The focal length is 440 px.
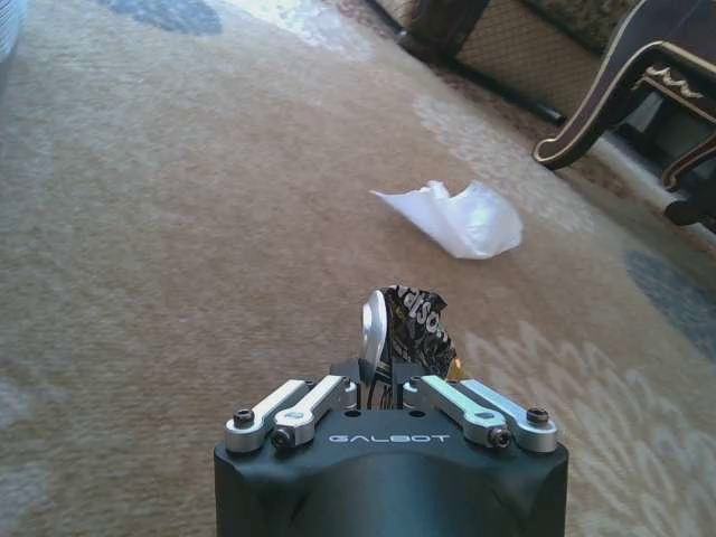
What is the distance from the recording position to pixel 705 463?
0.409 metres

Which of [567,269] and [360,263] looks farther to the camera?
[567,269]

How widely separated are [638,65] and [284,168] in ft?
2.805

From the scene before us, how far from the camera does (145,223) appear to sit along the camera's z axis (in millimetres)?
288

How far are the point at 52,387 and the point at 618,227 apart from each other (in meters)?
1.049

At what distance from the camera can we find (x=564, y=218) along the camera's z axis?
2.587ft

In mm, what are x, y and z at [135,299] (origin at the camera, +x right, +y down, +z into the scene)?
(-121, 15, 243)

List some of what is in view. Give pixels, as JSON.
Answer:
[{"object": "dark wrapper", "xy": [412, 329]}]

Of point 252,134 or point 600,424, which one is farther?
point 252,134

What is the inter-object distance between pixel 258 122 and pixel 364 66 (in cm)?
49.7

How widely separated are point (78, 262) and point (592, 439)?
0.392 metres

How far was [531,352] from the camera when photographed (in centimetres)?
40.4

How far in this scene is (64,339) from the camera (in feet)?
0.681

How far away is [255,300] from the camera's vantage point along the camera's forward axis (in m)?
0.286

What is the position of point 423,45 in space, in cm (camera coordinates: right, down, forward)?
(20.2, -64.3, 122.8)

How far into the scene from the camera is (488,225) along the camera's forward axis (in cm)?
49.4

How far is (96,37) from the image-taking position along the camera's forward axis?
1.424 feet

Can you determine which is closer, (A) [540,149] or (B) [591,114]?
(B) [591,114]
